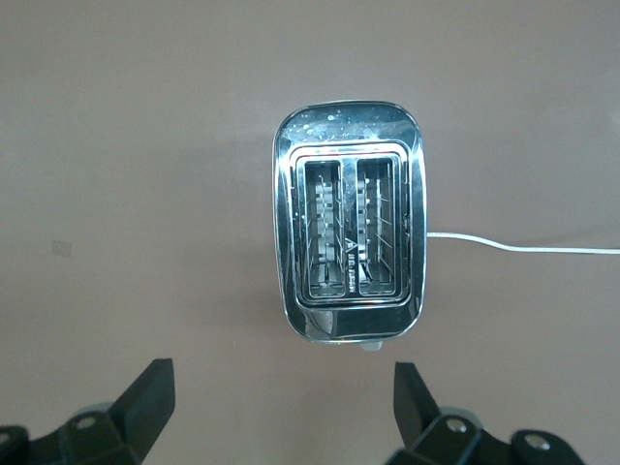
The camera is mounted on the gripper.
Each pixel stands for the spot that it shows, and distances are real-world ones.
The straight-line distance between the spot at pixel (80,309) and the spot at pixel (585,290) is 0.79 m.
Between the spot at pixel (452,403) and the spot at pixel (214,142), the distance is 0.55 m.
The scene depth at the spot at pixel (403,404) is 0.14 m.
